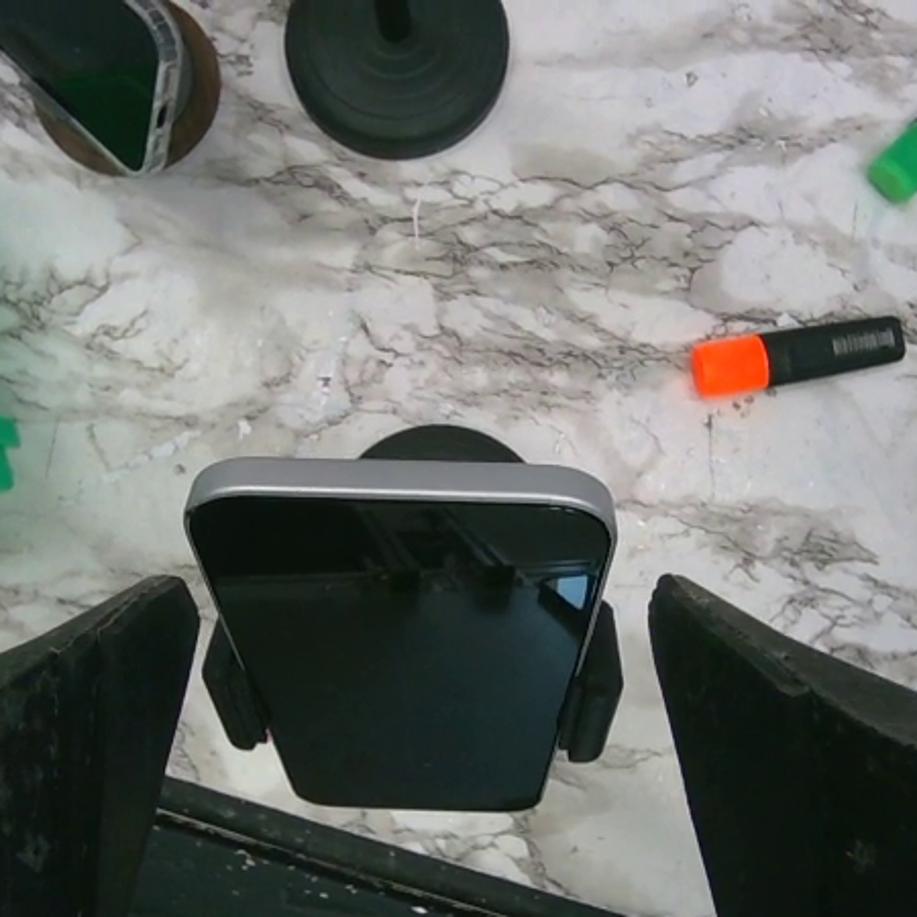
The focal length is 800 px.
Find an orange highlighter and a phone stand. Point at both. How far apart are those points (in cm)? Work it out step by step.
Orange highlighter: pixel (742, 365), depth ~ 38.8 cm
Phone stand: pixel (398, 76), depth ~ 38.8 cm
Gap across the image ~ 22.0 cm
Depth gap = 38.8 - 38.8 = 0.0 cm
Distance = sqrt(gap across the image**2 + depth gap**2) = sqrt(22.0**2 + 0.0**2) = 22.0 cm
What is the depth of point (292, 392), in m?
0.401
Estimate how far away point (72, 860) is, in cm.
10.2
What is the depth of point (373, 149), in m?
0.399
